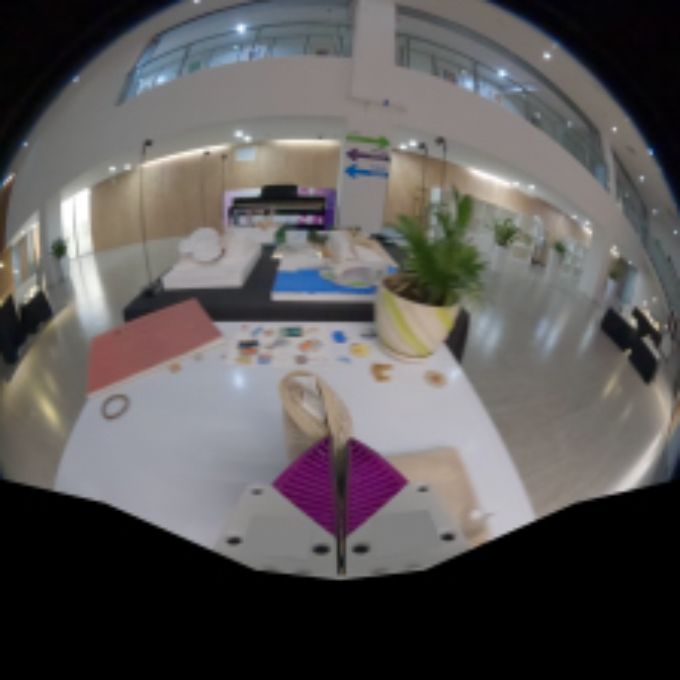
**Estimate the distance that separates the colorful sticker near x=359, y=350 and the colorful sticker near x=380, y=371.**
roughly 0.08 m

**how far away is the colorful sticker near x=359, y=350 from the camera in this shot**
roughly 0.58 m

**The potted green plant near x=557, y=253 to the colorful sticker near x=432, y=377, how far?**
roughly 6.44 m

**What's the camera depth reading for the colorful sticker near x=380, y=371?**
roughly 0.53 m

